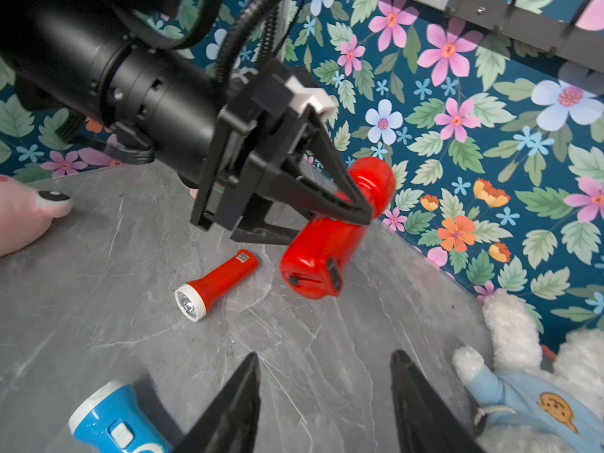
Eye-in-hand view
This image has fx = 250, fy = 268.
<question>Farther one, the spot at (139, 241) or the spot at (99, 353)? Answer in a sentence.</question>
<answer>The farther one is the spot at (139, 241).</answer>
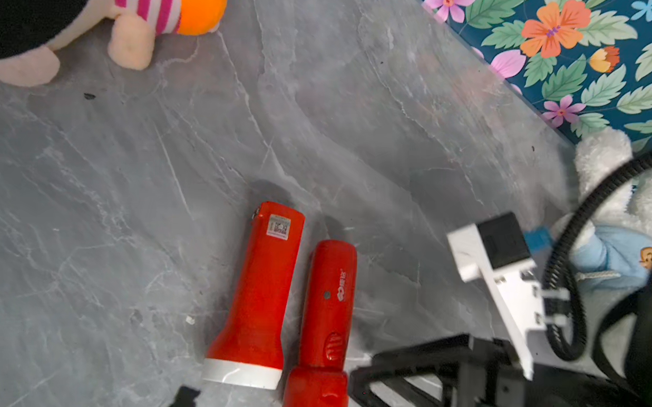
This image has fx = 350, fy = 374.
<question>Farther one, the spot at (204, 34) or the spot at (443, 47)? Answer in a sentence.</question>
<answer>The farther one is the spot at (443, 47).</answer>
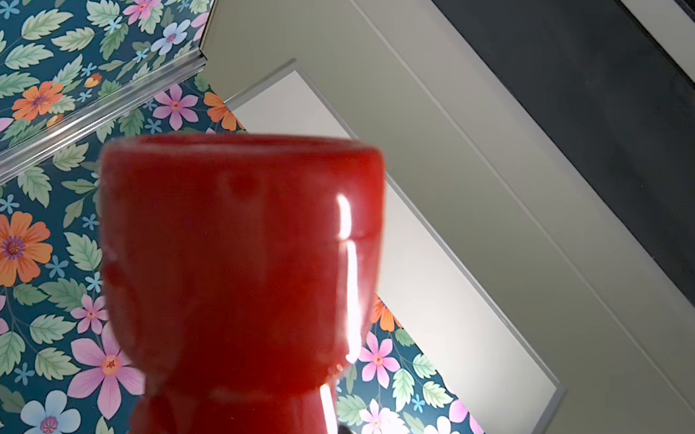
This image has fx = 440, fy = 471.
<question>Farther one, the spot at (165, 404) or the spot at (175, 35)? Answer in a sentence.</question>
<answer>The farther one is the spot at (175, 35).</answer>
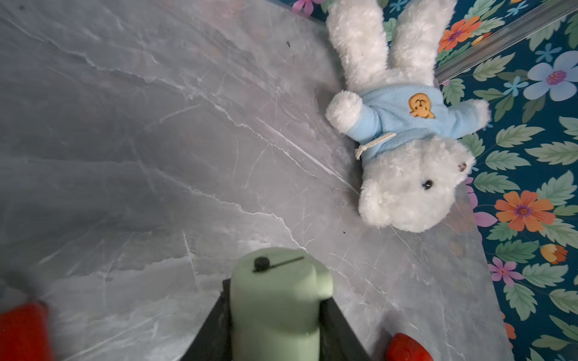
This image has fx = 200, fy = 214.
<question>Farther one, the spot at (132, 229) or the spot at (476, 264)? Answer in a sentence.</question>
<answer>The farther one is the spot at (476, 264).</answer>
